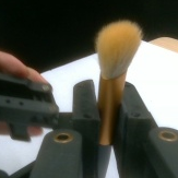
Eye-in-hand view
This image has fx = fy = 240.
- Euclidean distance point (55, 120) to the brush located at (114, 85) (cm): 9.7
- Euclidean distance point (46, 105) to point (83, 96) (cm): 9.2
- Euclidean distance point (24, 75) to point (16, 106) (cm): 3.4
